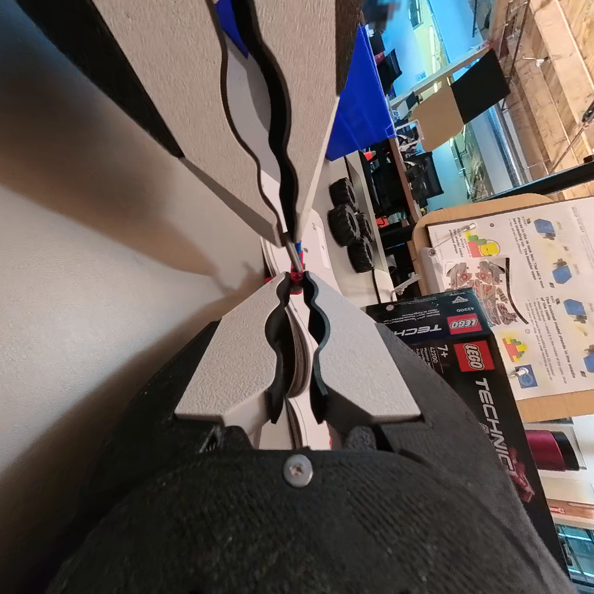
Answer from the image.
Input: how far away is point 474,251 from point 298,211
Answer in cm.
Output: 40.3 cm or so.
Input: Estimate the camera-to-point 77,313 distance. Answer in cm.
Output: 8.9 cm or so.
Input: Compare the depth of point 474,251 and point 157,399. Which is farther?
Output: My answer is point 474,251.
